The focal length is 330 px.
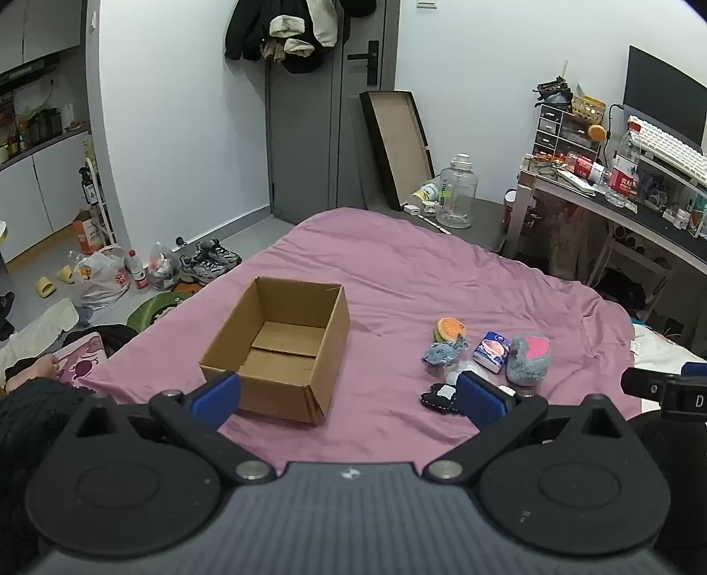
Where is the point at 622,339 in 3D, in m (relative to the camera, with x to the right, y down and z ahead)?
(0.575, 0.093, 0.513)

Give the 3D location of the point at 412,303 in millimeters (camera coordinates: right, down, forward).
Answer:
(119, 16, 620)

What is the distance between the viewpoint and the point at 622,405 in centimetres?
39.7

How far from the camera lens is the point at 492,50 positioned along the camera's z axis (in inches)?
33.70

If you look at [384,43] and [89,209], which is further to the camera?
[89,209]

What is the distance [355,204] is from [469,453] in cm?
158.5

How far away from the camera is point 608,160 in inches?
30.50

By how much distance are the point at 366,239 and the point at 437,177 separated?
58.0 centimetres

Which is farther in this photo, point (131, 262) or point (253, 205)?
point (253, 205)

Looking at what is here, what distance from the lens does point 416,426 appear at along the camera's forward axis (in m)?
0.404

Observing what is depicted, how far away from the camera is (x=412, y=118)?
44.97 inches

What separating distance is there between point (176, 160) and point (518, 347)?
1.514 m

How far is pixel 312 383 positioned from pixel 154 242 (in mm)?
1369

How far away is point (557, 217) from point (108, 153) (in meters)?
1.710

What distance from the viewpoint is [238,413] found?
42.0 centimetres

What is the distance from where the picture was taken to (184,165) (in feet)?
4.345

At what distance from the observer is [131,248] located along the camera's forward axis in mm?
1253

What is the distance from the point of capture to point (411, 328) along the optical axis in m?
0.556

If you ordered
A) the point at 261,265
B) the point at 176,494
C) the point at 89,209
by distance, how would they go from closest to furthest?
the point at 176,494 → the point at 261,265 → the point at 89,209

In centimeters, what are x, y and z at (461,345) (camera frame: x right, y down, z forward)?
(17.0, 7.7, 47.7)

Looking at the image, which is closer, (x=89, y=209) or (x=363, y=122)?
(x=363, y=122)

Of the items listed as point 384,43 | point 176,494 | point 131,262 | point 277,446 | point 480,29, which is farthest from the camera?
point 131,262

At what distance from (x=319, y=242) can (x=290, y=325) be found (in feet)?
0.944
